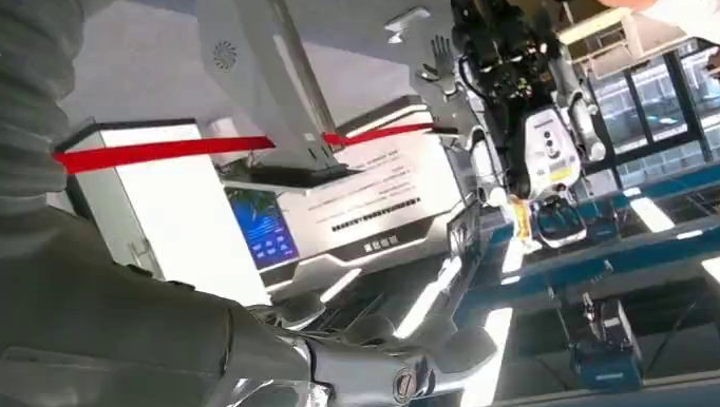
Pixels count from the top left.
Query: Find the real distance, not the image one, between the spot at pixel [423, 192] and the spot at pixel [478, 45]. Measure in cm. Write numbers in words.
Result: five hundred fifty-five centimetres
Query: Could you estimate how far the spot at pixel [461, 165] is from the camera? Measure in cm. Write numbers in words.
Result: seven hundred fifty-five centimetres
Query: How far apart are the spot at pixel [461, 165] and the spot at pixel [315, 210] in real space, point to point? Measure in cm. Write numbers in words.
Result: two hundred seventy-four centimetres
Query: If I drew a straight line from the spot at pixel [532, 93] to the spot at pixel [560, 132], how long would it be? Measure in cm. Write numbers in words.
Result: twenty-four centimetres
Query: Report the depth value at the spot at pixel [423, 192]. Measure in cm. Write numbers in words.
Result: seven hundred sixty-one centimetres
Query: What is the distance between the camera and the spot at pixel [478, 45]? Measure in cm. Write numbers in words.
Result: two hundred eleven centimetres
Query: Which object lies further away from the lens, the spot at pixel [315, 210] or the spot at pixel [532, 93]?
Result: the spot at pixel [315, 210]
